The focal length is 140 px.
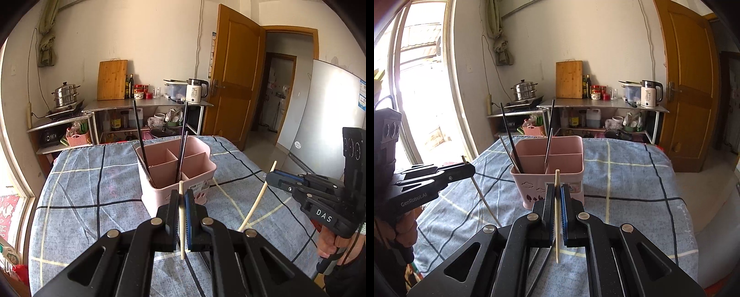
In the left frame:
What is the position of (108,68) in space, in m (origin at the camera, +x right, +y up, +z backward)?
(-0.735, 0.900, -1.082)

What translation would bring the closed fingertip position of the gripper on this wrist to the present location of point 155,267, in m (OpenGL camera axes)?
(-0.044, -0.161, -0.061)

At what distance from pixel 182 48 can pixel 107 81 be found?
89.9cm

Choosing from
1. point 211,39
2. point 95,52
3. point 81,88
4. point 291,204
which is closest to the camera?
point 291,204

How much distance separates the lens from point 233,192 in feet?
1.215

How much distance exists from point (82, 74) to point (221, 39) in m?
1.482

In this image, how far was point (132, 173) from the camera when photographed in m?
0.394

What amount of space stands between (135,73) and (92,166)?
1276 mm

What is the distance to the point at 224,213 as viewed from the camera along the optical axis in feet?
1.013

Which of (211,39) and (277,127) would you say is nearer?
(211,39)

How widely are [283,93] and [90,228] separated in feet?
14.361

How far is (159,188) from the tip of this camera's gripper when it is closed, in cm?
15.4

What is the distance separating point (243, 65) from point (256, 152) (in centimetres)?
141.3

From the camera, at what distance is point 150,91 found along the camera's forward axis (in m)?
1.415

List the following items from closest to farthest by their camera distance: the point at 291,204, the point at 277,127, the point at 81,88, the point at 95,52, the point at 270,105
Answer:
the point at 291,204 < the point at 95,52 < the point at 81,88 < the point at 270,105 < the point at 277,127

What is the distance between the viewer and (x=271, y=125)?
10.756ft

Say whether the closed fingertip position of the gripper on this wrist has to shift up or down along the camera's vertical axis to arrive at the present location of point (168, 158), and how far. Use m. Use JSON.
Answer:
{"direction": "up", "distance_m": 0.033}

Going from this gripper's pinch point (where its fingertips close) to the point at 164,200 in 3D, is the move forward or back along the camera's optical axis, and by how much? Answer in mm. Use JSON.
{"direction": "forward", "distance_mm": 114}

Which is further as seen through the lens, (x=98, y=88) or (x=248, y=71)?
(x=248, y=71)

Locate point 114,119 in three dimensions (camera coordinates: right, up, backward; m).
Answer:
(-0.692, 0.394, -1.311)

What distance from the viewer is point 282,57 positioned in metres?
1.749

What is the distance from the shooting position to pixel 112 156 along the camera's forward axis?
0.455 meters

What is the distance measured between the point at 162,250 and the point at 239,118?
6.081 ft

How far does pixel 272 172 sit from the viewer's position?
15.3 cm

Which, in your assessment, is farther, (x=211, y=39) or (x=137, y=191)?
(x=211, y=39)

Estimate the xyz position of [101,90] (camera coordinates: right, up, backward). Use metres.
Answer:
(-0.819, 0.689, -1.156)

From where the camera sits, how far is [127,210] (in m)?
0.291
